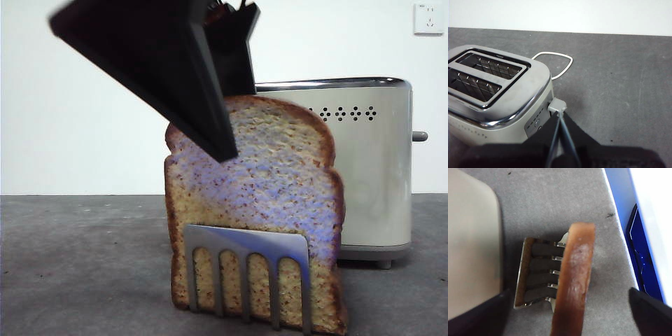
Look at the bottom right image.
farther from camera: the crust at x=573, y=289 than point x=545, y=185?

No

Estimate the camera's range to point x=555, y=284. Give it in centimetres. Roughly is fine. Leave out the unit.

26

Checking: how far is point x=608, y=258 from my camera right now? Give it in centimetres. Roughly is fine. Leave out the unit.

24

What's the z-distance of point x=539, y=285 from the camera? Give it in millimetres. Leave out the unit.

253

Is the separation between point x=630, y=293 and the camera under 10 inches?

Yes

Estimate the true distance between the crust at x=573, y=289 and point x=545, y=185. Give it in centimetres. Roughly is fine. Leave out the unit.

20

